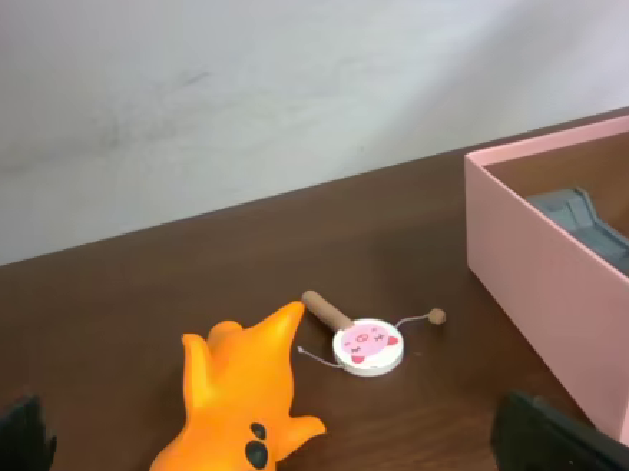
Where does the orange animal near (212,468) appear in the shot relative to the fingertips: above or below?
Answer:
below
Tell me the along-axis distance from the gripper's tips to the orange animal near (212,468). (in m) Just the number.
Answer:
0.076
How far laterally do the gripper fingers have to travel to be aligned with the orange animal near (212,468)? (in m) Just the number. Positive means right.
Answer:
-0.029
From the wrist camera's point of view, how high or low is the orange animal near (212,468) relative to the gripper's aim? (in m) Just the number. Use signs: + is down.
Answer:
0.109
